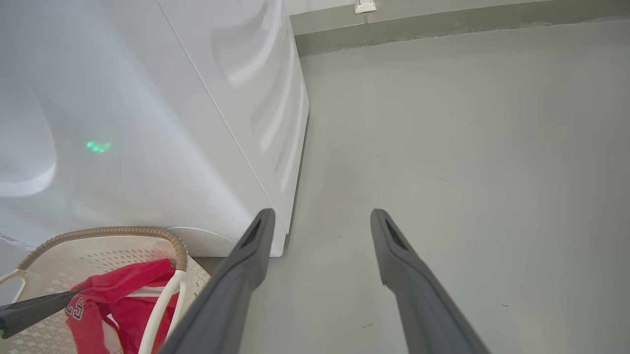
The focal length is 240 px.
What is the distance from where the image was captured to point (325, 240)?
1.311ft

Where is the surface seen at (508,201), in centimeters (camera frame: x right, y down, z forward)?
(30.9, 3.8, 37.4)

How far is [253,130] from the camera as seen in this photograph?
301 mm

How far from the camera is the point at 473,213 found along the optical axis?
37.5 centimetres

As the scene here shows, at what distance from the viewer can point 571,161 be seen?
39.1 cm

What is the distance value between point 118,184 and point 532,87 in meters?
0.772

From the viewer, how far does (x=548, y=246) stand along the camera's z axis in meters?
0.322

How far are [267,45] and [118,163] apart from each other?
253 millimetres

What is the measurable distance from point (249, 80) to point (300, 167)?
0.827 ft

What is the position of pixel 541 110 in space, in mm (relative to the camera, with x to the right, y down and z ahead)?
(464, -136, 471)

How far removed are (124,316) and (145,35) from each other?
0.322m

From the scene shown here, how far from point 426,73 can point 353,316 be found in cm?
60.6

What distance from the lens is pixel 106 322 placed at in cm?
27.7

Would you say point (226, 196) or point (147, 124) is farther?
point (226, 196)

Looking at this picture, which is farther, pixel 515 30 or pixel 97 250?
pixel 515 30

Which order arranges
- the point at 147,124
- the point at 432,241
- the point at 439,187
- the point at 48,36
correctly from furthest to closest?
the point at 439,187
the point at 432,241
the point at 147,124
the point at 48,36

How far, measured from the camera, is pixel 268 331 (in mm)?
335

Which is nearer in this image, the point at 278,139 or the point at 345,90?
the point at 278,139

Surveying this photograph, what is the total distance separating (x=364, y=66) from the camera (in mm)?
714

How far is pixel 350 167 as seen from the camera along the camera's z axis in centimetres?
48.7

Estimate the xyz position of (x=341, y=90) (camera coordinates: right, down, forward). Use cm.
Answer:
(7.9, -24.0, 66.3)

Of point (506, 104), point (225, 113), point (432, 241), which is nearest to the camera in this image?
point (225, 113)

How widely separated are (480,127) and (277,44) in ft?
1.387
